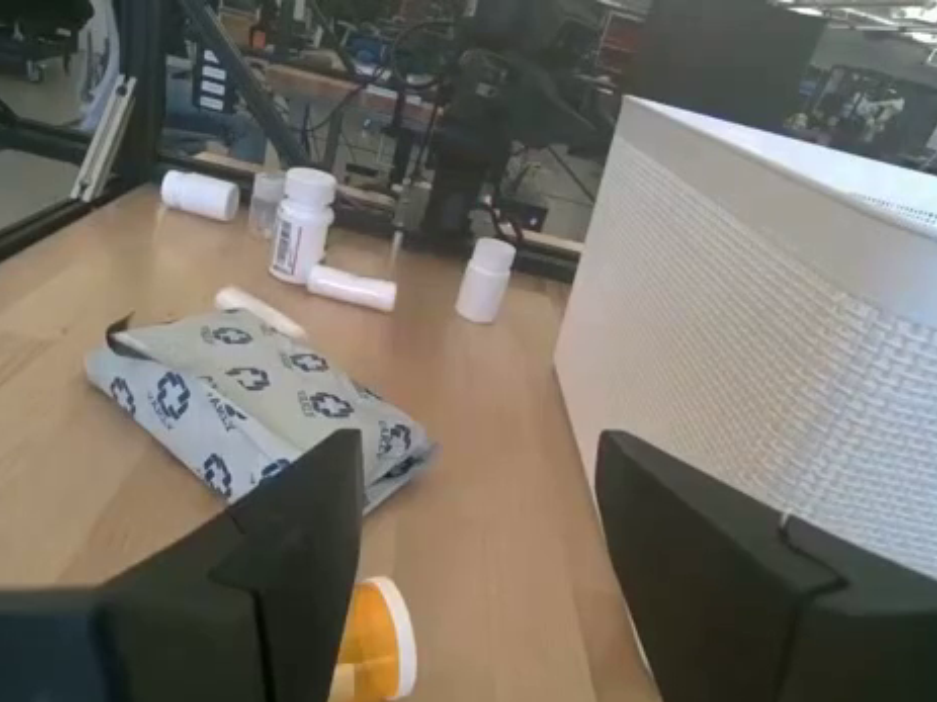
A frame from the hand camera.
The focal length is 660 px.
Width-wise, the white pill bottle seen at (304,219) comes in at 43 millimeters.
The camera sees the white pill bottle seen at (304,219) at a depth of 558 millimeters.
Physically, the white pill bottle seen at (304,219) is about 99 millimeters in length.
